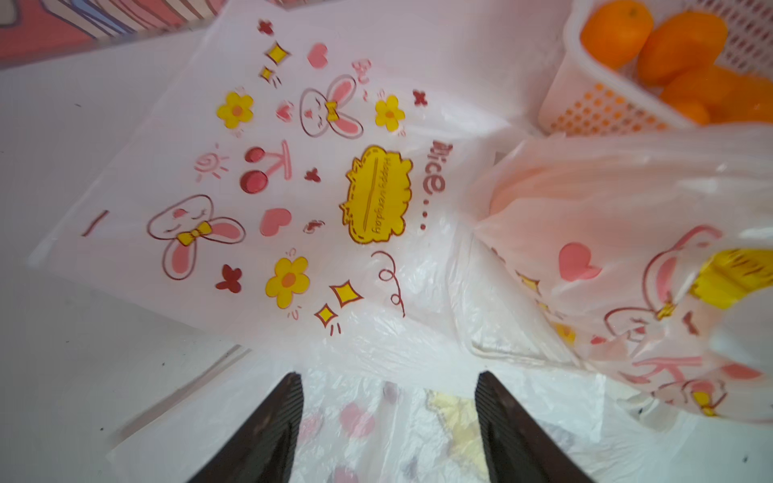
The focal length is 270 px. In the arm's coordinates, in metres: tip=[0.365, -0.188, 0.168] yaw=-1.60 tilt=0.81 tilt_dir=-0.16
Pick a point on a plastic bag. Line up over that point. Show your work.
Plastic bag: pixel (626, 227)
Spot straight below the gripper: (364, 359)
Gap right in the image ≈ 0.155 m
Gap up in the image ≈ 0.077 m
Image right, in the arm's axes = (cos(yaw), sin(yaw)) = (cos(-1.60), sin(-1.60)) = (-0.029, -1.000)
Image up, in the arm's axes = (-sin(yaw), cos(yaw)) = (1.000, -0.029)
Move = gap right · image right + gap up · image up = 0.155 · (-0.029, -1.000) + 0.077 · (1.000, -0.029) = (0.073, -0.157) m
Goal = tip + move = (0.365, -0.188) + (0.073, -0.157) = (0.438, -0.345) m
Distance to move = √(0.073² + (-0.157)²) = 0.173 m
Lined up to begin with (within 0.02 m)? 0.173 ≥ 0.02, so no
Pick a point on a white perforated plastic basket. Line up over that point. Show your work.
White perforated plastic basket: pixel (597, 103)
Spot straight below the gripper: (364, 359)
Gap right in the image ≈ 0.211 m
Gap up in the image ≈ 0.212 m
Image right, in the arm's axes = (cos(yaw), sin(yaw)) = (cos(-1.60), sin(-1.60)) = (-0.029, -1.000)
Image up, in the arm's axes = (-sin(yaw), cos(yaw)) = (1.000, -0.029)
Move = gap right · image right + gap up · image up = 0.211 · (-0.029, -1.000) + 0.212 · (1.000, -0.029) = (0.206, -0.217) m
Goal = tip + move = (0.365, -0.188) + (0.206, -0.217) = (0.571, -0.405) m
Distance to move = √(0.206² + (-0.217)²) = 0.299 m
Lined up to begin with (within 0.02 m)? 0.299 ≥ 0.02, so no
